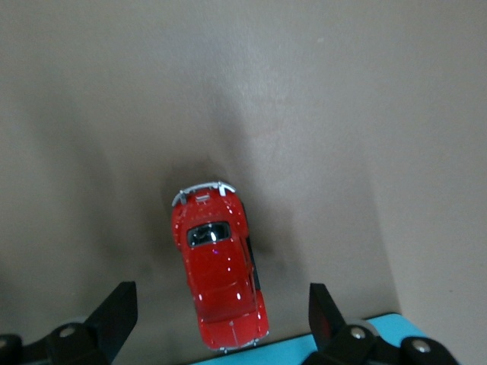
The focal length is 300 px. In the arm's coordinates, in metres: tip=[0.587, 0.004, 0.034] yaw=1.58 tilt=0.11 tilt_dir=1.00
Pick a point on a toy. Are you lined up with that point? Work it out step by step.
Toy: pixel (210, 228)
Spot straight below the gripper: (225, 290)
Error right in the image ≈ -0.008 m
Error up in the image ≈ 0.035 m
Image right, in the arm's axes = (cos(yaw), sin(yaw)) = (cos(1.58), sin(1.58)) = (-0.009, 1.000)
Image up, in the arm's axes = (-sin(yaw), cos(yaw)) = (-1.000, -0.009)
Move = error right × image right + error up × image up = -0.008 × (-0.009, 1.000) + 0.035 × (-1.000, -0.009) = (-0.035, -0.008) m
Target = tip + move = (0.587, 0.004) + (-0.035, -0.008) = (0.552, -0.004) m
Distance to move = √((-0.035)² + (-0.008)²) = 0.036 m
Lined up (within 0.02 m)? 0.036 ≥ 0.02, so no
